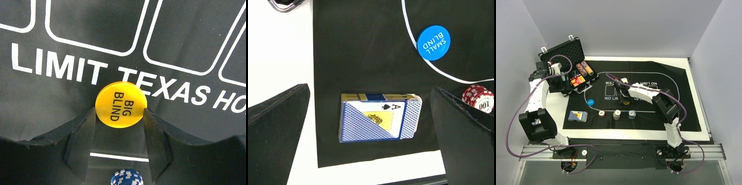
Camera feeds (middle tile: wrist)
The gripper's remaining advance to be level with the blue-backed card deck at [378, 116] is 7 centimeters.
